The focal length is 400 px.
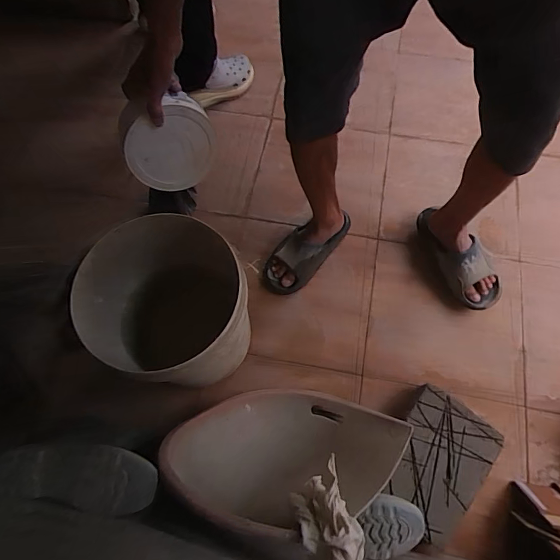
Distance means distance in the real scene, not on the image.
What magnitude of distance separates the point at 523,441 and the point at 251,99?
1275 mm

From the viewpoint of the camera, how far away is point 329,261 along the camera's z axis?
44.42 inches

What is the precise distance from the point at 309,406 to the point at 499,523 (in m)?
0.477

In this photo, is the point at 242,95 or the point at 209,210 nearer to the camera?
the point at 209,210

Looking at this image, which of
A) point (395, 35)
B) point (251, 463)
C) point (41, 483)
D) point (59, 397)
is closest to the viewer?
point (41, 483)

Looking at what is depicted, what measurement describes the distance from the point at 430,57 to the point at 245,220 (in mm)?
961

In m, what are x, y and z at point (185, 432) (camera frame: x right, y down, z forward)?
(-0.194, 0.312, 0.809)

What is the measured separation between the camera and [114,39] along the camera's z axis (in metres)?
1.541

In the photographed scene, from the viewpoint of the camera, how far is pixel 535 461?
918 mm

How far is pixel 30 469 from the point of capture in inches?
25.60

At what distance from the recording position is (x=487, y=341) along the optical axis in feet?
3.407

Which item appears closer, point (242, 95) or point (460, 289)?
point (460, 289)

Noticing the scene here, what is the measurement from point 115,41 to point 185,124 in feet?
3.761

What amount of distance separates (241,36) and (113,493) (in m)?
1.498

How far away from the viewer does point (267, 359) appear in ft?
3.408

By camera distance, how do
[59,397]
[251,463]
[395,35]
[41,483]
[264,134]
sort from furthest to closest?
1. [395,35]
2. [264,134]
3. [59,397]
4. [251,463]
5. [41,483]

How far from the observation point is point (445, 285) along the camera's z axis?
3.507 feet

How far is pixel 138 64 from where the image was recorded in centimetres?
69.8

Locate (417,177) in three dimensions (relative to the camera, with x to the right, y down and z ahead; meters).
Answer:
(0.430, -0.321, 1.239)

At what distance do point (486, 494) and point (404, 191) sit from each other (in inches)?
32.52

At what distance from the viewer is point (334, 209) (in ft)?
3.369

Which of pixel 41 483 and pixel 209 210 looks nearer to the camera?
pixel 41 483

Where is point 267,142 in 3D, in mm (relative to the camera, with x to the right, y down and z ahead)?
(-42, -450, 1290)
